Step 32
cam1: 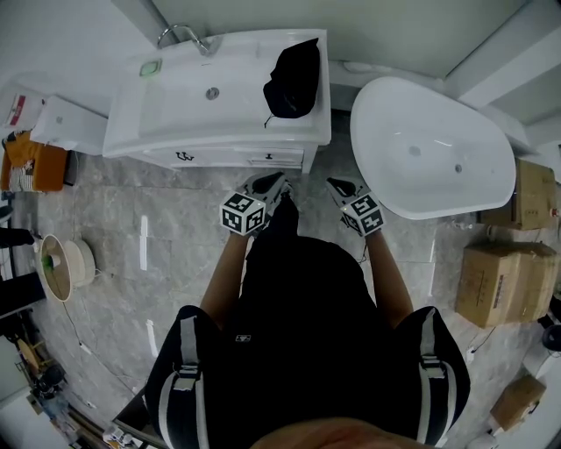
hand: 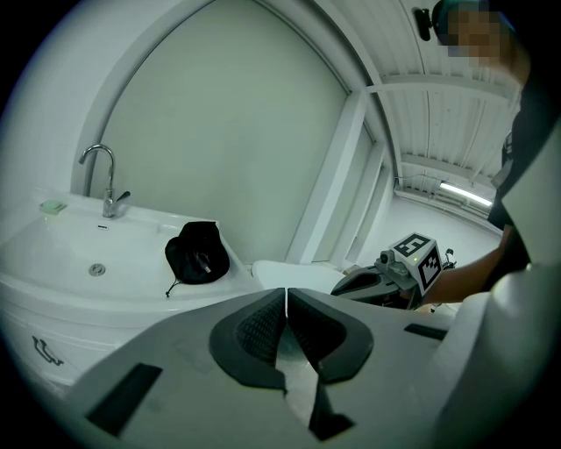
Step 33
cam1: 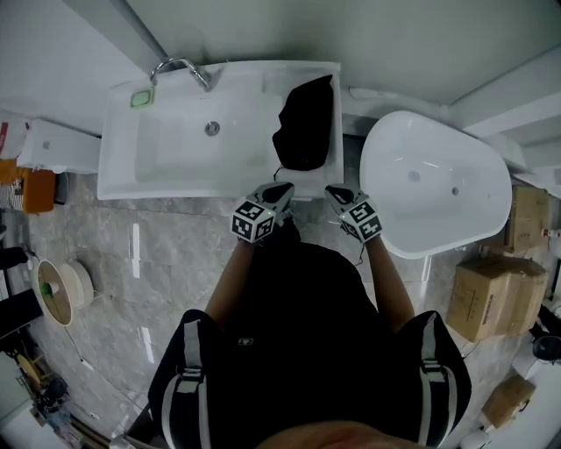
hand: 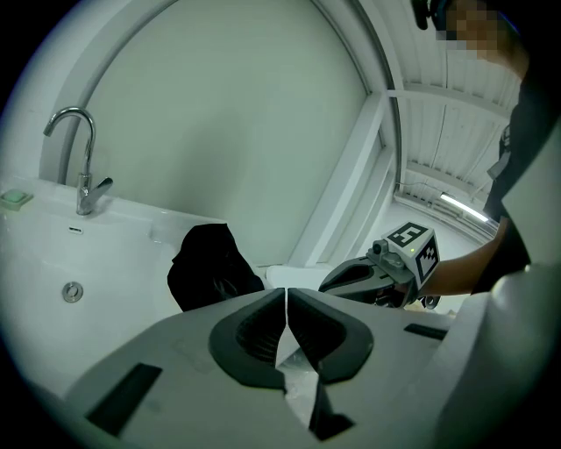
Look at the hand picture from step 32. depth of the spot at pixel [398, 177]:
2.459 m
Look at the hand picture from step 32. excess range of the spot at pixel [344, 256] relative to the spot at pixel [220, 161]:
1.182 m
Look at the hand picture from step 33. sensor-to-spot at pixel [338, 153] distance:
1.017 m
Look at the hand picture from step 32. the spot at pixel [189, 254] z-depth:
0.315 m
